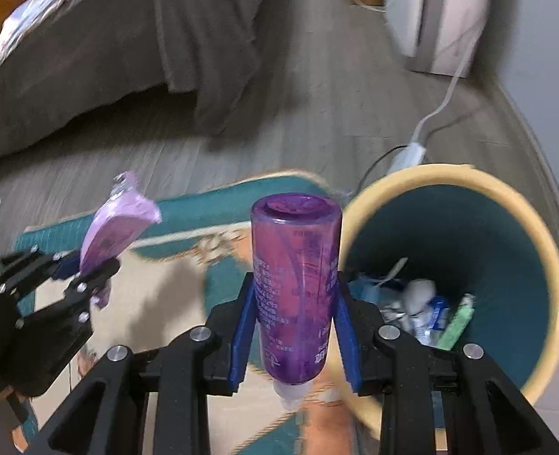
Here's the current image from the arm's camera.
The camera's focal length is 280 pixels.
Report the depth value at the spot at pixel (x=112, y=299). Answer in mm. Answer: 268
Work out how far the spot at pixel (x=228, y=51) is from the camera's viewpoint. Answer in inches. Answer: 23.1
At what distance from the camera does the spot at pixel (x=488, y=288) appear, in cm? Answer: 28.4
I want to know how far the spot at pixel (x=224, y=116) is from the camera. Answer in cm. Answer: 67.8
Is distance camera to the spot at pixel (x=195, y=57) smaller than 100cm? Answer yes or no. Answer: yes
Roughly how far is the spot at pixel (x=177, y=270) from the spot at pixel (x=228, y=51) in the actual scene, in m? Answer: 0.576
